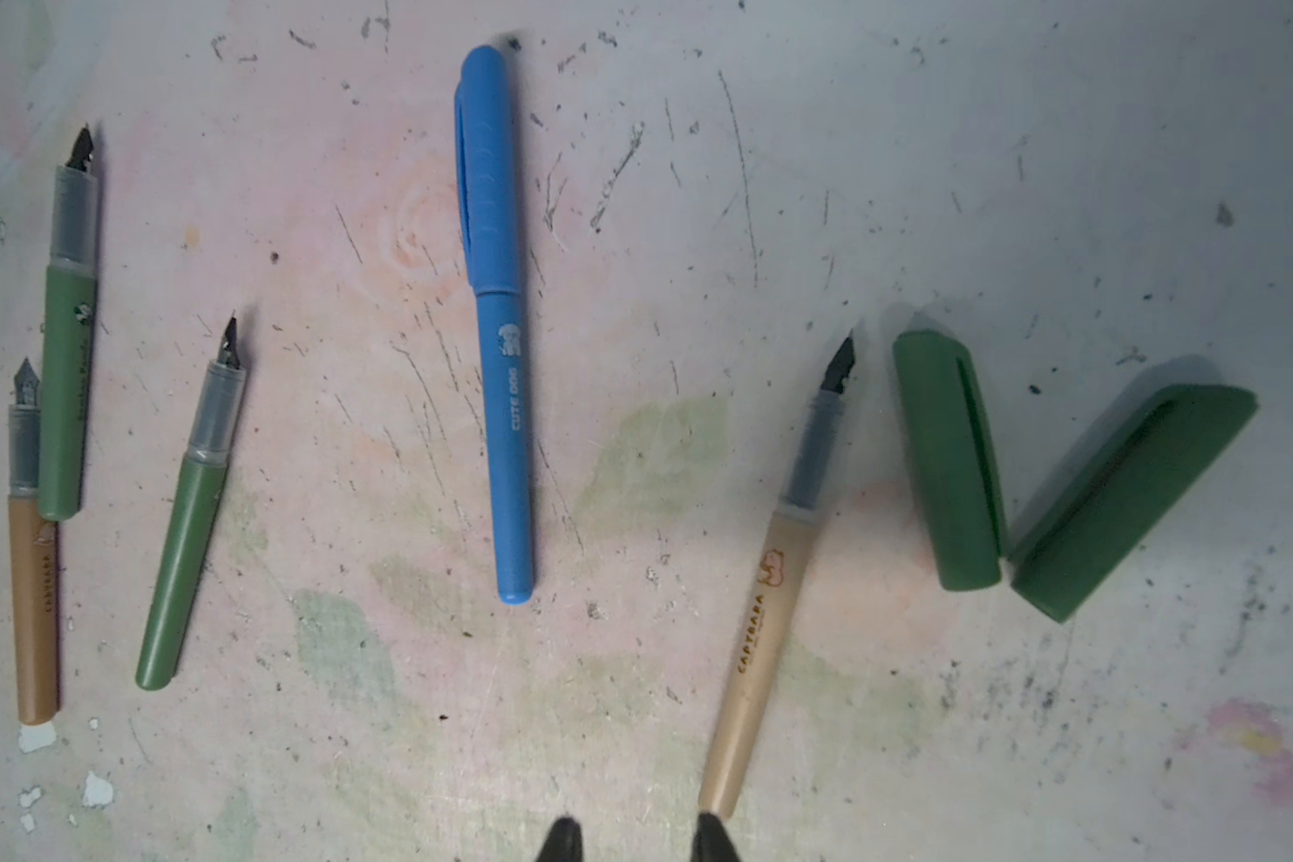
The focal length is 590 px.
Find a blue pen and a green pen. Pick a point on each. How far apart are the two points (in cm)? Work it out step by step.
Blue pen: pixel (488, 197), depth ≈ 15.6 cm
Green pen: pixel (203, 470), depth ≈ 18.8 cm
Gap in the image plane ≈ 11.8 cm
Depth gap = 18.8 − 15.6 = 3.2 cm
Total distance = √(gap in the image plane² + depth gap²) = √(11.8² + 3.2²) = 12.2 cm
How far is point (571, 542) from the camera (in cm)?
17.1
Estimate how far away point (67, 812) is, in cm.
22.8
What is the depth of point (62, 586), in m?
0.219
